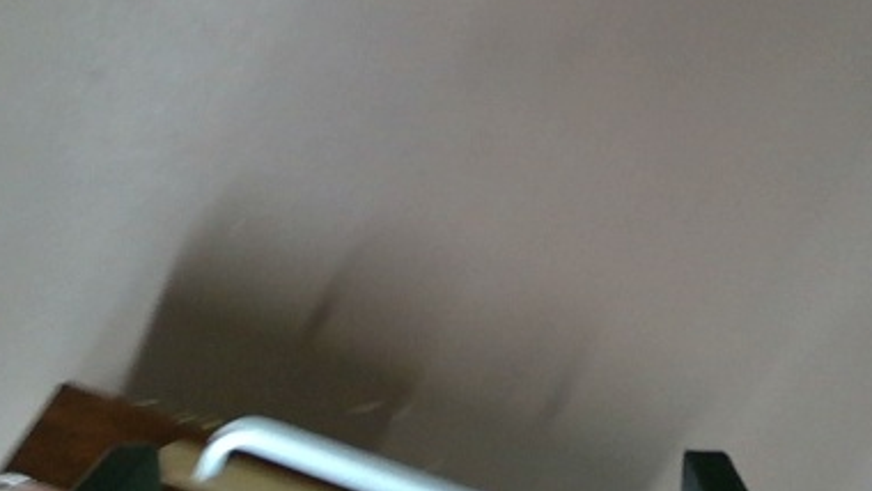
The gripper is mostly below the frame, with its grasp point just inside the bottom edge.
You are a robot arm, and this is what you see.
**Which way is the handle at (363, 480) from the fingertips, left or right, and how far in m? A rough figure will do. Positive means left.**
0.05

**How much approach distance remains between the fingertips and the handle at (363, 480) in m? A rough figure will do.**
0.25

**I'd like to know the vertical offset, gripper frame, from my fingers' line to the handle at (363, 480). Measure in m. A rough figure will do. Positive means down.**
0.13

